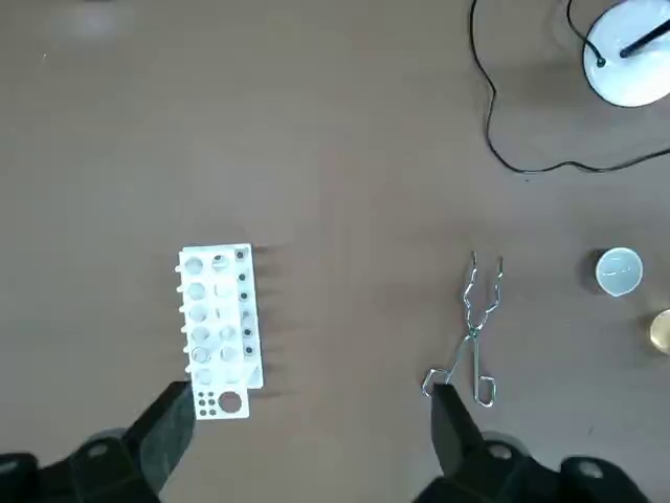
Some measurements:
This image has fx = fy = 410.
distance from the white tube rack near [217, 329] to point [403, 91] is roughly 40.9 cm
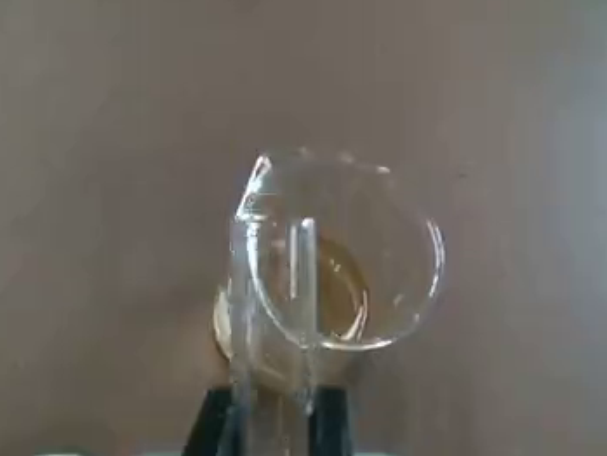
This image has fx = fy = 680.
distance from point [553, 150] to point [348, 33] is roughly 14.6 cm
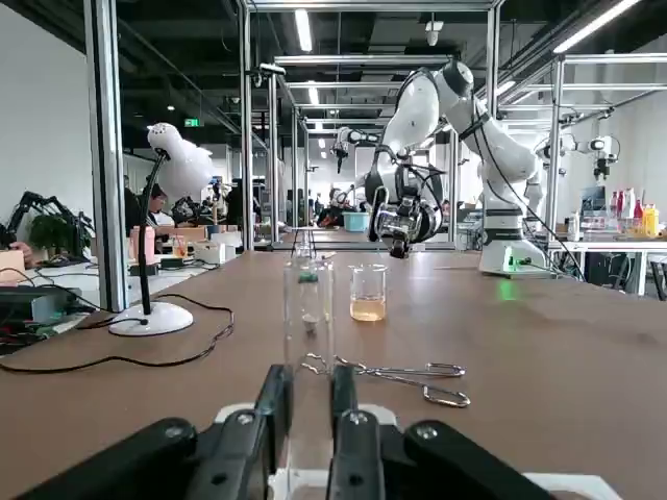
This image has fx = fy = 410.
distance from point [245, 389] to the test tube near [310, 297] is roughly 36.7 cm
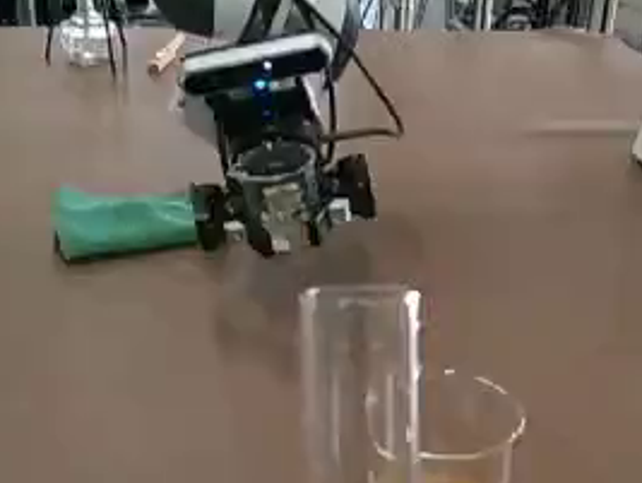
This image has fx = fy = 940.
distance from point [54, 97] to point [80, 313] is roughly 56.1 cm
